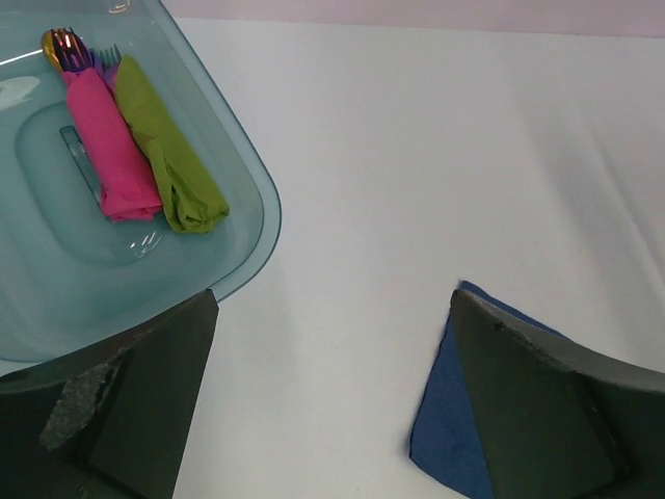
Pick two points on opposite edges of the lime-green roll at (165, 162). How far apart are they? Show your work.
Actual size ≈ 17.8 cm
Endpoints: (116, 84), (210, 232)
Size in the image = √((210 − 116)² + (232 − 84)²) = 175 px
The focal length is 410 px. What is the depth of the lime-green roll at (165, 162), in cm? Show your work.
Distance = focal length × actual size / size in the image = 410 × 17.8 / 175 = 41.7 cm
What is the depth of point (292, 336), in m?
0.38
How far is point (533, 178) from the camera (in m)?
0.52
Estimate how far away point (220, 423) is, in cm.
34.4
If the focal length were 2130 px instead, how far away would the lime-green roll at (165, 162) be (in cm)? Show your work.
Distance = focal length × actual size / size in the image = 2130 × 17.8 / 175 = 216.7 cm
